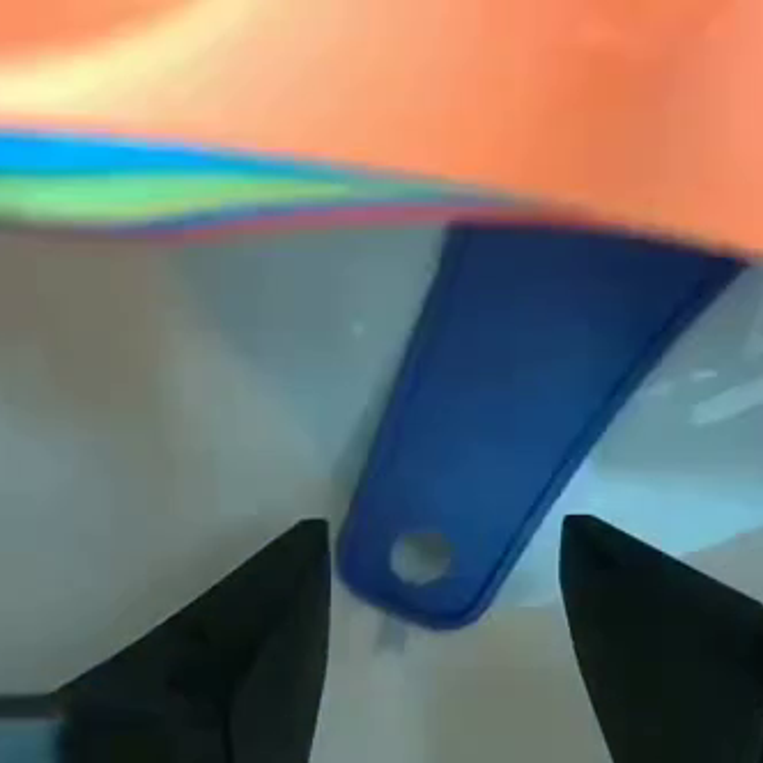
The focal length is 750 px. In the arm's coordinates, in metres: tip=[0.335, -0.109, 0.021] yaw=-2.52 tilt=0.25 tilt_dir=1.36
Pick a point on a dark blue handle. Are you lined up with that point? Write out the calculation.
Dark blue handle: pixel (518, 394)
Going straight down, the gripper lands at: (458, 465)
Gap right in the image ≈ 0.009 m
Gap up in the image ≈ 0.014 m
Image right, in the arm's axes = (cos(yaw), sin(yaw)) = (cos(-2.52), sin(-2.52)) = (-0.813, -0.582)
Image up, in the arm's axes = (-sin(yaw), cos(yaw)) = (0.582, -0.813)
Move = gap right × image right + gap up × image up = 0.009 × (-0.813, -0.582) + 0.014 × (0.582, -0.813) = (0.001, -0.017) m
Goal = tip + move = (0.335, -0.109) + (0.001, -0.017) = (0.336, -0.126) m
Length of the move = √(0.001² + (-0.017)²) = 0.017 m
Lined up (within 0.02 m)? 0.017 < 0.02, so yes
